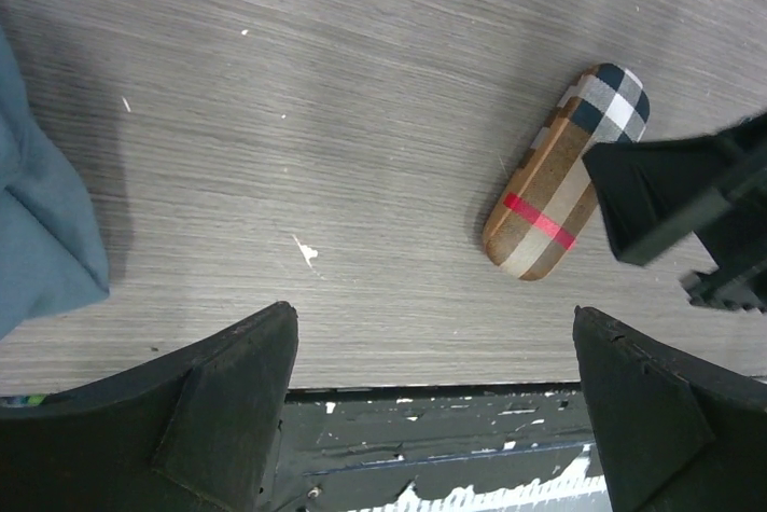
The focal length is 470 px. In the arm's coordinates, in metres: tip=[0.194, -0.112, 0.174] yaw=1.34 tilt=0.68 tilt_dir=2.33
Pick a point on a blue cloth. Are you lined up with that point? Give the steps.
Blue cloth: pixel (46, 263)
Going straight down, the gripper lands at: (332, 209)
Error right in the image ≈ -0.135 m
Error up in the image ≈ -0.004 m
Image right, in the arm's axes = (cos(yaw), sin(yaw)) = (cos(1.34), sin(1.34)) = (0.229, 0.973)
Image up, in the arm's axes = (-sin(yaw), cos(yaw)) = (-0.973, 0.229)
Move = error right * image right + error up * image up = -0.135 * (0.229, 0.973) + (-0.004) * (-0.973, 0.229) = (-0.027, -0.132) m
New position = tip + move = (0.194, -0.112) + (-0.027, -0.132) = (0.167, -0.244) m
Length of the move = sqrt((-0.027)^2 + (-0.132)^2) = 0.135 m
Lined up (within 0.02 m)? 0.135 >= 0.02, so no
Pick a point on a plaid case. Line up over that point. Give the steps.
Plaid case: pixel (547, 202)
Going straight down, the gripper lands at: (332, 209)
Error right in the image ≈ 0.134 m
Error up in the image ≈ 0.001 m
Image right, in the arm's axes = (cos(yaw), sin(yaw)) = (cos(1.34), sin(1.34)) = (0.229, 0.973)
Image up, in the arm's axes = (-sin(yaw), cos(yaw)) = (-0.973, 0.229)
Move = error right * image right + error up * image up = 0.134 * (0.229, 0.973) + 0.001 * (-0.973, 0.229) = (0.030, 0.131) m
New position = tip + move = (0.194, -0.112) + (0.030, 0.131) = (0.224, 0.019) m
Length of the move = sqrt(0.030^2 + 0.131^2) = 0.134 m
Lined up to begin with (within 0.02 m)? 0.134 >= 0.02, so no
